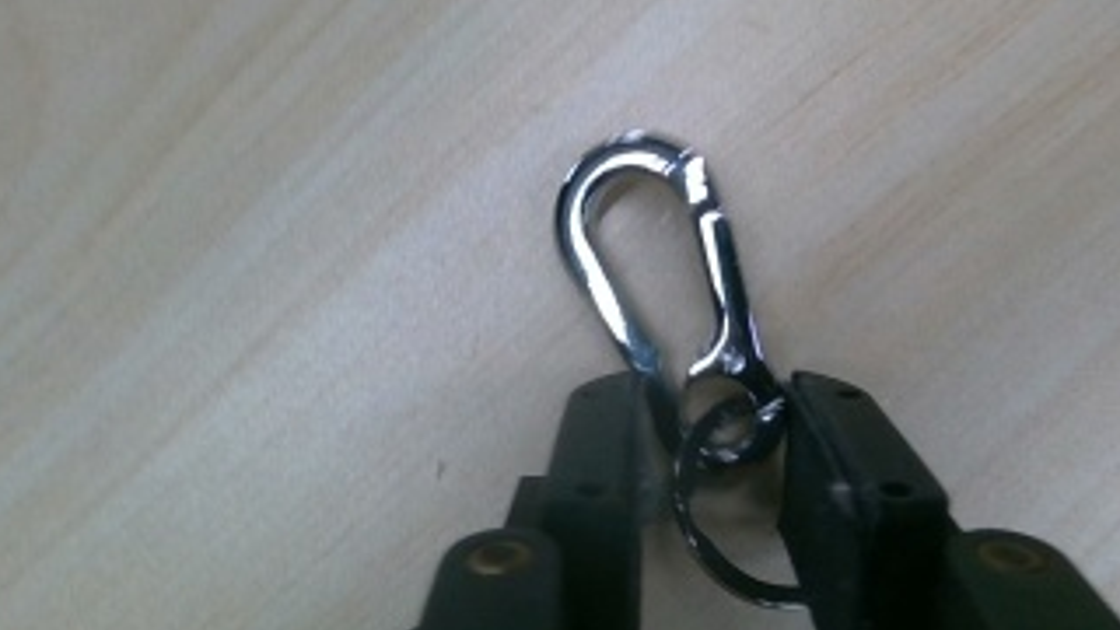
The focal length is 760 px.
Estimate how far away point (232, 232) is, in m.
0.11
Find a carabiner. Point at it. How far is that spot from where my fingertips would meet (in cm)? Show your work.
Where the fingertips would meet: at (705, 439), depth ≈ 11.4 cm
Carabiner: at (638, 152), depth ≈ 10.8 cm
Ahead = object depth − fingertip depth = 10.8 − 11.4 = -0.6 cm
Right of the fingertips ≈ -1.0 cm
Down from the fingertips ≈ -4.1 cm
Straight-line distance = √(ahead² + right² + down²) = √((-0.6)² + (-1.0)² + (-4.1)²) = 4.3 cm
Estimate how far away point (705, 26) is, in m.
0.11
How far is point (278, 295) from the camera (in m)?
0.11
